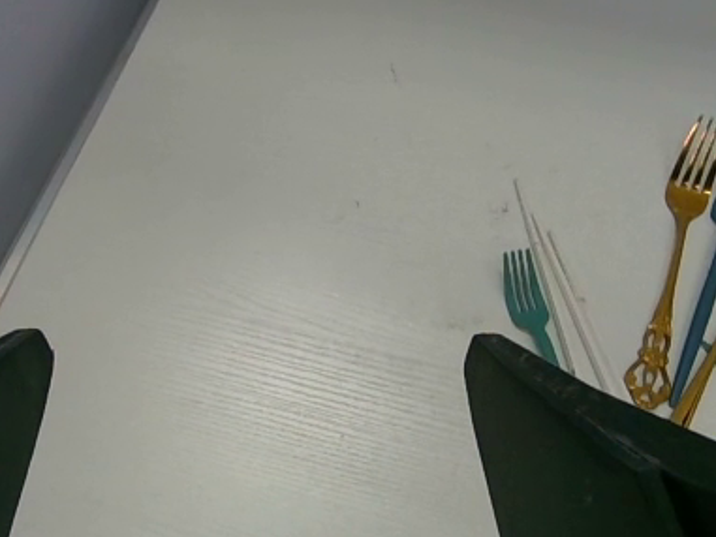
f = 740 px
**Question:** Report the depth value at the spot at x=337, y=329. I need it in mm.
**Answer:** 440 mm.

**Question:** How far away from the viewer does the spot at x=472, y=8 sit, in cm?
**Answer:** 56.9 cm.

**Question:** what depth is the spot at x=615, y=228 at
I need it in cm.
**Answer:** 48.3 cm.

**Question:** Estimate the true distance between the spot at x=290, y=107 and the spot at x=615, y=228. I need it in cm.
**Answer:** 23.0 cm.

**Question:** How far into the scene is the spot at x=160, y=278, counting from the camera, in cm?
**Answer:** 44.9 cm.

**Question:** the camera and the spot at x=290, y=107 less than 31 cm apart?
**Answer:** No.

